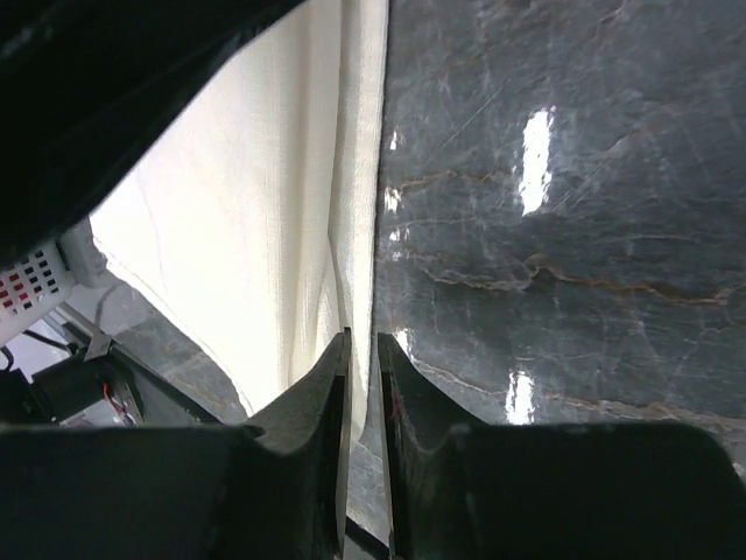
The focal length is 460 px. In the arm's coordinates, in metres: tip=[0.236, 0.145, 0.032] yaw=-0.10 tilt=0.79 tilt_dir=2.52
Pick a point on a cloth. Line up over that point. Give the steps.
Cloth: at (239, 224)
Spot straight below the gripper: (407, 315)
Gap right in the image ≈ -0.076 m
Gap up in the image ≈ 0.019 m
Image right, in the arm's axes = (cos(yaw), sin(yaw)) = (cos(-0.10), sin(-0.10)) = (0.995, -0.100)
Image up, in the arm's axes = (-sin(yaw), cos(yaw)) = (0.100, 0.995)
Move = gap right × image right + gap up × image up = -0.076 × (0.995, -0.100) + 0.019 × (0.100, 0.995) = (-0.074, 0.027) m
Target = tip + move = (0.236, 0.145) + (-0.074, 0.027) = (0.162, 0.172) m
Distance to move = √((-0.074)² + 0.027²) = 0.079 m
Already lined up (within 0.02 m)? 0.079 ≥ 0.02, so no
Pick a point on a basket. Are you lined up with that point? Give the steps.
Basket: at (37, 285)
Spot straight below the gripper: (407, 315)
Gap right in the image ≈ -0.417 m
Gap up in the image ≈ -0.124 m, ignoring height (the point only appears above the landing spot because of the viewpoint)
Image right, in the arm's axes = (cos(yaw), sin(yaw)) = (cos(-0.10), sin(-0.10)) = (0.995, -0.100)
Image up, in the arm's axes = (-sin(yaw), cos(yaw)) = (0.100, 0.995)
Move = gap right × image right + gap up × image up = -0.417 × (0.995, -0.100) + (-0.124) × (0.100, 0.995) = (-0.427, -0.082) m
Target = tip + move = (0.236, 0.145) + (-0.427, -0.082) = (-0.191, 0.063) m
Distance to move = √((-0.427)² + (-0.082)²) = 0.435 m
Lined up (within 0.02 m)? 0.435 ≥ 0.02, so no
